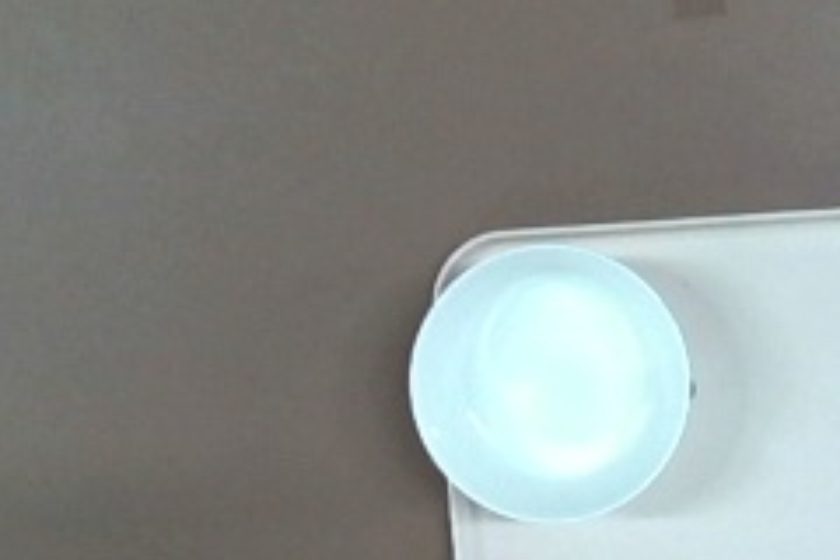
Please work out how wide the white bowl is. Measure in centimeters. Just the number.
12.0
